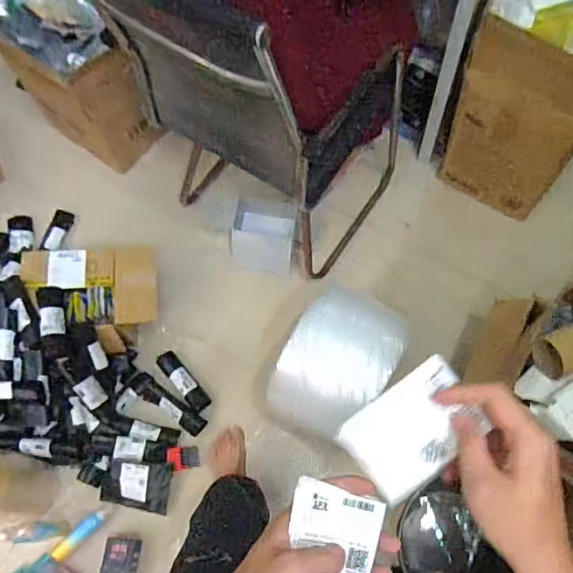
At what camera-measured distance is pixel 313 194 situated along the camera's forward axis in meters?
1.28

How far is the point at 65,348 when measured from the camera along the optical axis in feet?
4.90

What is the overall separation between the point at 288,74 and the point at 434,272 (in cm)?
85.0

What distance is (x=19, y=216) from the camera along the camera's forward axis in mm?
1845

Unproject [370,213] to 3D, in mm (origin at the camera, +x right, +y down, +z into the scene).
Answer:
(293, -229, 1818)

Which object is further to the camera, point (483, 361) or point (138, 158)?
point (138, 158)

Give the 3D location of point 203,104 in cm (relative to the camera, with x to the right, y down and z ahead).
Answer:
(-21.3, -47.1, 158.9)

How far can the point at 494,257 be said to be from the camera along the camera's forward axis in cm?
180.4

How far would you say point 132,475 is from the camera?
55.72 inches

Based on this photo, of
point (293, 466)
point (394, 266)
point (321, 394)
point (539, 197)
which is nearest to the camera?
point (321, 394)

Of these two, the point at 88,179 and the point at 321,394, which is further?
the point at 88,179

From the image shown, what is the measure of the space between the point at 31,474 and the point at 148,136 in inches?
41.95

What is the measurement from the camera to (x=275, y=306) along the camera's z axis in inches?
66.56

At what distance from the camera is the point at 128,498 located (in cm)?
141.4

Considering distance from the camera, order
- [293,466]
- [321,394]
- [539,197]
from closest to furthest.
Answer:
1. [321,394]
2. [293,466]
3. [539,197]

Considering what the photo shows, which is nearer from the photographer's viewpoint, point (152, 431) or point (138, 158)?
point (152, 431)

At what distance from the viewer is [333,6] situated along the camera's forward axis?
128.4 cm

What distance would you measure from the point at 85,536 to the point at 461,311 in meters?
1.42

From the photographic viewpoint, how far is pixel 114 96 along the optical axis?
1.71 metres

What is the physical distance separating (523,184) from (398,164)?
15.58 inches

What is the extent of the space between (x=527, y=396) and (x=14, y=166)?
1734mm

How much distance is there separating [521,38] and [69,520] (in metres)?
1.71

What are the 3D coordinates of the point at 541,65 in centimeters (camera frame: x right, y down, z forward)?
(61.8, -51.3, 132.2)
